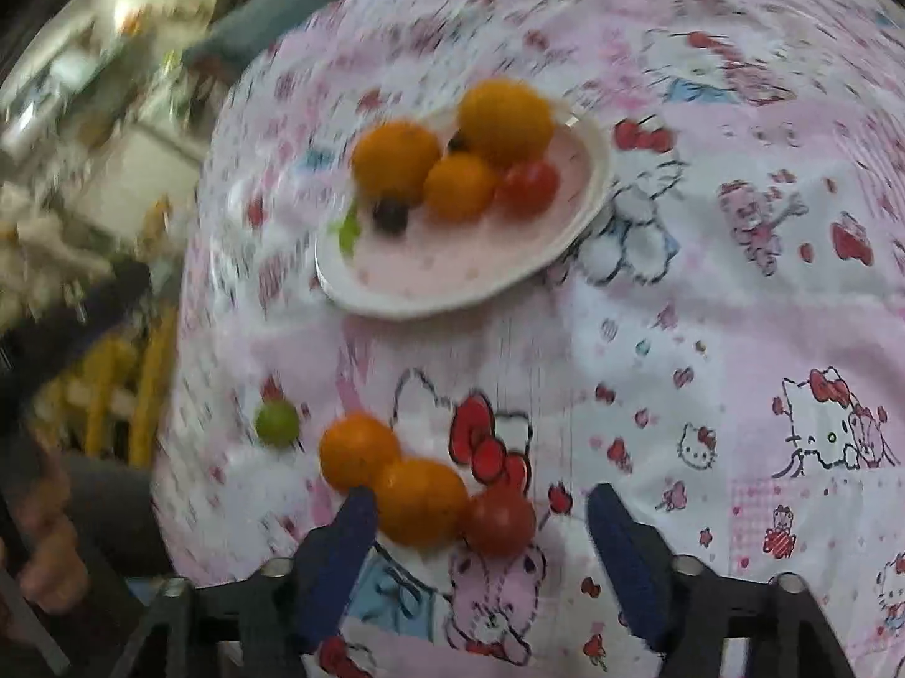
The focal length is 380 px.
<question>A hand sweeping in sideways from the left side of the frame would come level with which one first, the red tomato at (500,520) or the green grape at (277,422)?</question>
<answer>the green grape</answer>
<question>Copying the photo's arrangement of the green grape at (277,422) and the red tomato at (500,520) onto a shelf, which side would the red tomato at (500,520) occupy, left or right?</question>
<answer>right</answer>
